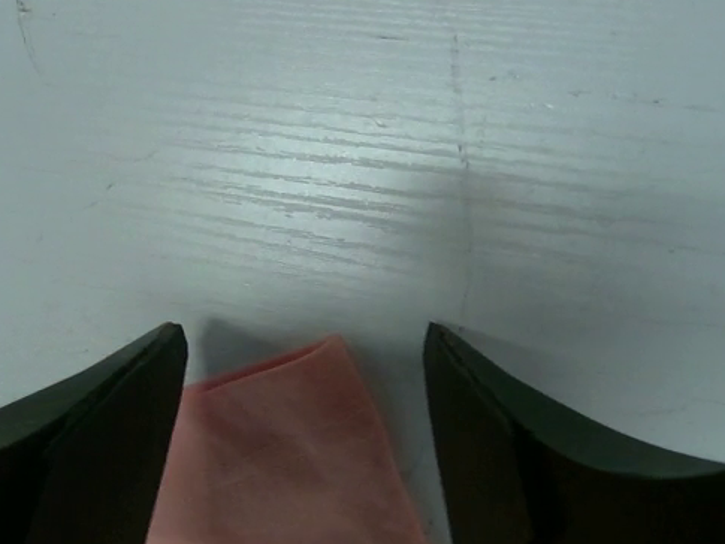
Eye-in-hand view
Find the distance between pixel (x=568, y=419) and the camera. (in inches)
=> 3.5
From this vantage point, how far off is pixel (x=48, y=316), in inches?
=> 6.3
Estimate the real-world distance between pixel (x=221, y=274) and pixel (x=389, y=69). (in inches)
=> 2.6
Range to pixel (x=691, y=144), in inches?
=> 5.4
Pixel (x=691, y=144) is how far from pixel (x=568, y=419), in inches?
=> 3.3
